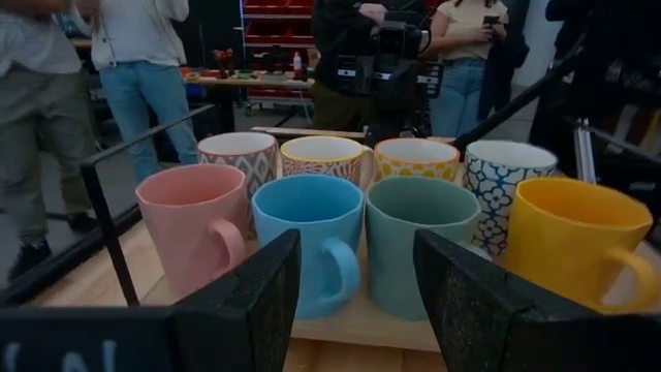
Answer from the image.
I need to know which is nearer the camera, point (133,259) or point (448,58).
Point (133,259).
I need to know which is nearer the camera, point (484,64) or point (359,355).
Point (359,355).
I need to know which is nearer the camera, point (535,252) or point (120,291).
Point (535,252).
In this picture, how far from the camera is point (370,167)? A rough figure will do.
380 mm.
Distance, point (484,64) to point (133,259)? A rough figure will do.
2399 mm.
